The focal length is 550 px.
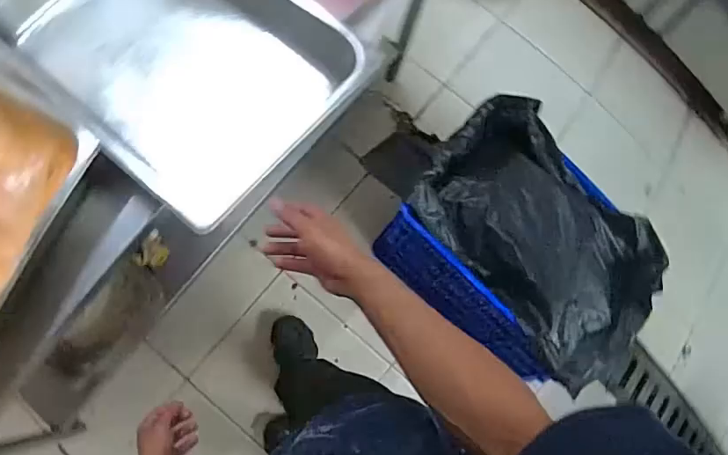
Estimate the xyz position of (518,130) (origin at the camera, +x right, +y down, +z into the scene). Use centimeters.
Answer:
(37.8, -23.8, 126.8)

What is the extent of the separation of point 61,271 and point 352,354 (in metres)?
0.90

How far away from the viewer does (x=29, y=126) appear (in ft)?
2.09

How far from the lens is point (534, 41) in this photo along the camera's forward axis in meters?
1.76

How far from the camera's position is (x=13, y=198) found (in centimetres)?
61.0

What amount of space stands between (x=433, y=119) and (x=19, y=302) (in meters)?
1.30

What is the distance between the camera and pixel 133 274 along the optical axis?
118.2cm

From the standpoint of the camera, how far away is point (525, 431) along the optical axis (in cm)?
42.7

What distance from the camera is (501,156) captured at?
1.26 meters

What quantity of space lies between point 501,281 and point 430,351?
69.8 cm

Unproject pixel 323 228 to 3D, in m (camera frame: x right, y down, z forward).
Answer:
(-0.043, 0.001, 0.574)

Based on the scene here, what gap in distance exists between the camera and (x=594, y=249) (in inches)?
46.78

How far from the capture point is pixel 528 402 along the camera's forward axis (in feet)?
1.46

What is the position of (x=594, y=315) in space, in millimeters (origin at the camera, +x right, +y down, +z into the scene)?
(531, 176, 1145)

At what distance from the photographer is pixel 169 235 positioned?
121.5cm
